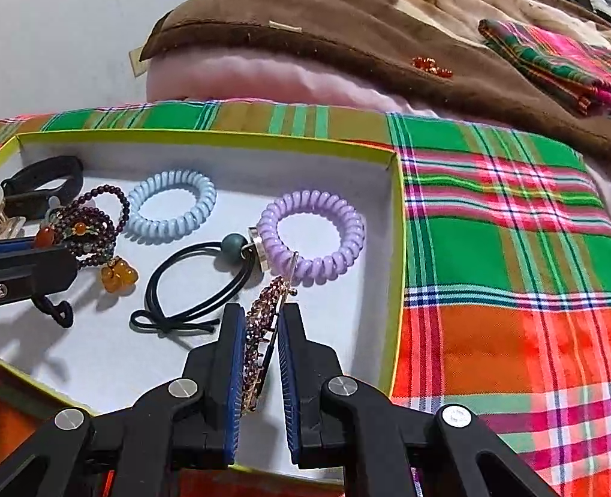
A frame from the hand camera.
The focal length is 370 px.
lens-to-point at column 315, row 225 distance - 7.4 inches
the point at column 512, row 301 depth - 6.2 inches
depth to the point at column 183, row 362 - 5.5 inches
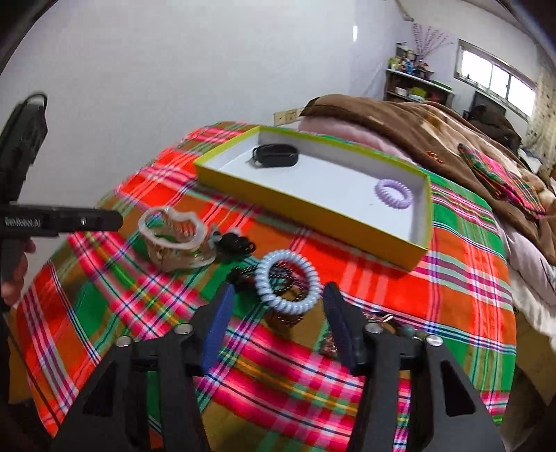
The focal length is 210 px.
lens-to-point at column 399, row 209 distance - 8.9 inches
the point at column 450, row 315 depth - 5.2 inches
depth to the point at column 176, row 164 - 11.9 inches
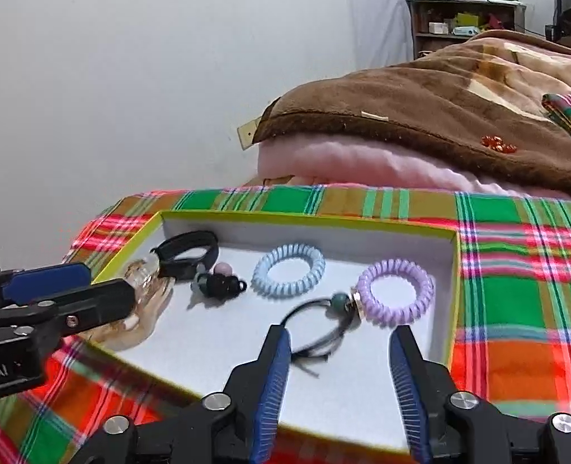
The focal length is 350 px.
lens-to-point at column 192, row 260 distance - 11.0 inches
the point at column 542, row 15 depth - 57.3 inches
depth to the point at column 457, row 32 - 66.8 inches
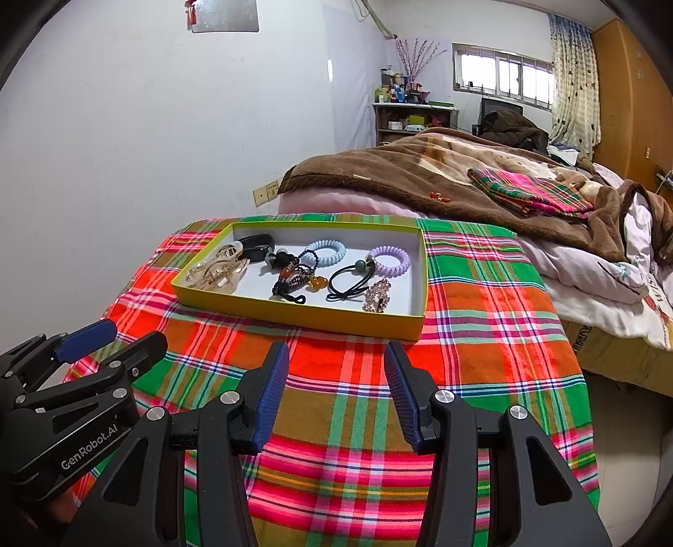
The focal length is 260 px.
lens-to-point at column 216, row 402 distance - 2.8 inches
the point at column 247, row 163 depth - 44.1 inches
depth to the point at column 246, row 191 - 46.0 inches
